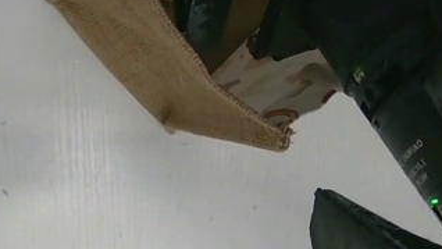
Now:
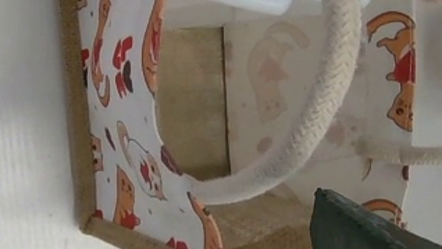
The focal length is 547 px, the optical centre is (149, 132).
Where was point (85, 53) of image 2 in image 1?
hidden
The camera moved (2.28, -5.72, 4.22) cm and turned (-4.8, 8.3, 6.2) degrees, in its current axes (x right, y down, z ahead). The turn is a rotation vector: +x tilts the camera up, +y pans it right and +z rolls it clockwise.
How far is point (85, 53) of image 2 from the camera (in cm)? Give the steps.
Match in image 1: hidden, so can't triangulate
Depth by eye ≈ 35.5 cm
